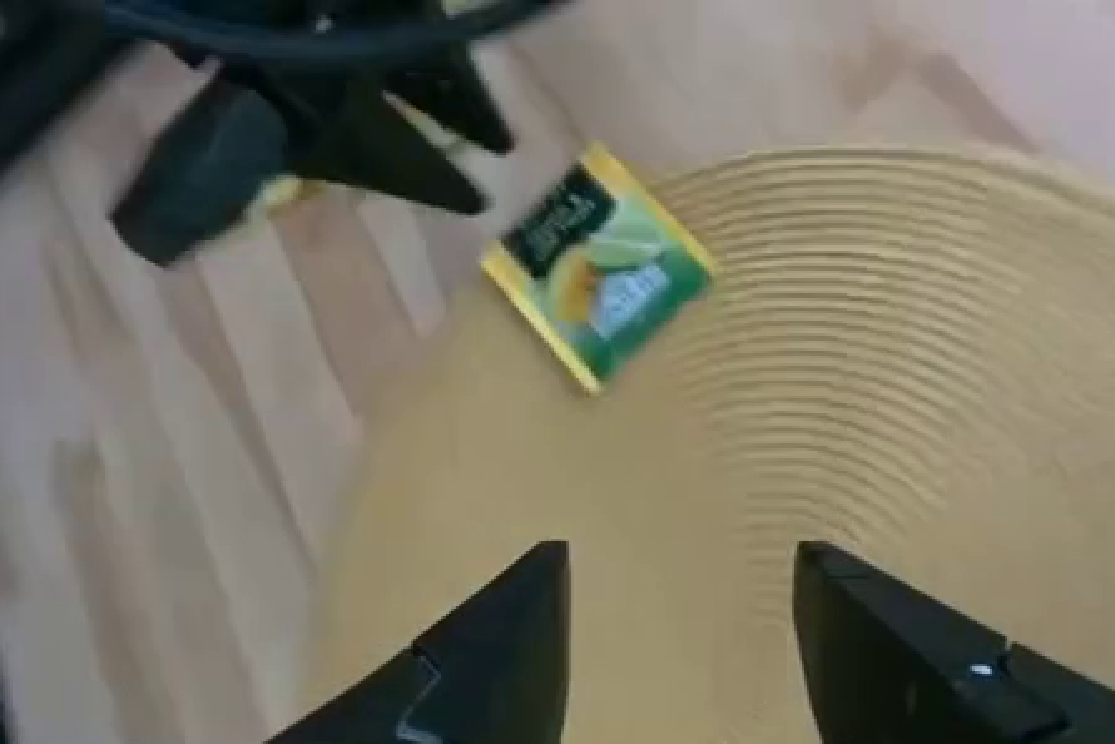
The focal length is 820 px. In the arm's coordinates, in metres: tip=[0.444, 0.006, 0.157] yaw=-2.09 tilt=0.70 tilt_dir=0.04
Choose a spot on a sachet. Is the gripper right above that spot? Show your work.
Sachet: pixel (597, 271)
Spot straight below the gripper: (868, 612)
Offset right in the picture ≈ -0.090 m
Offset up in the picture ≈ 0.125 m
Picture right, in the arm's axes = (cos(yaw), sin(yaw)) = (cos(-2.09), sin(-2.09)) = (-0.496, -0.868)
Picture up, in the arm's axes = (-sin(yaw), cos(yaw)) = (0.868, -0.496)
Move = offset right * picture right + offset up * picture up = -0.090 * (-0.496, -0.868) + 0.125 * (0.868, -0.496) = (0.153, 0.016) m
Goal = tip + move = (0.444, 0.006) + (0.153, 0.016) = (0.597, 0.022) m
Distance to move = sqrt(0.153^2 + 0.016^2) = 0.154 m
Lined up (within 0.02 m)? 0.154 >= 0.02, so no
